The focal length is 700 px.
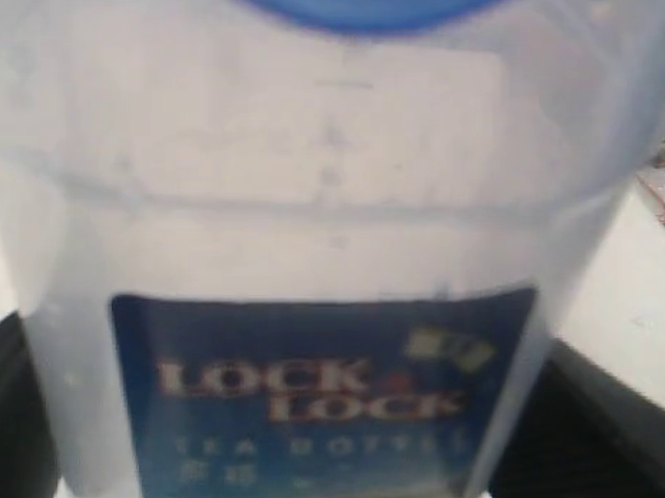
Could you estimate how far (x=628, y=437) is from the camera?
8.0 cm

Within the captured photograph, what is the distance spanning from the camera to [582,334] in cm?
34.5

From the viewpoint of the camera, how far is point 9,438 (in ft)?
0.293

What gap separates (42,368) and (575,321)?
0.300 meters

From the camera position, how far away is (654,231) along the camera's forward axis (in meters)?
0.445

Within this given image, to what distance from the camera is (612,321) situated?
0.357 m

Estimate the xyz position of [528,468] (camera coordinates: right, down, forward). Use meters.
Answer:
(0.026, 0.030, 0.101)

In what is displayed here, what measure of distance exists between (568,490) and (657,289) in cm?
33.0

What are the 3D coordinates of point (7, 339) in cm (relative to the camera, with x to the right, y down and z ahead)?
(-4.4, 1.2, 9.4)

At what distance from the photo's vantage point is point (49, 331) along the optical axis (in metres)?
0.099

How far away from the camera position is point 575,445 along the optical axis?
0.087 meters

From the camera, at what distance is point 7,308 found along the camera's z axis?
11.80 inches

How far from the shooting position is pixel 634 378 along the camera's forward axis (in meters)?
0.324

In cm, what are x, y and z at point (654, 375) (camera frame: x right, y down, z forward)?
(14.1, 5.5, 32.8)

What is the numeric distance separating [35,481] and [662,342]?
0.318 metres
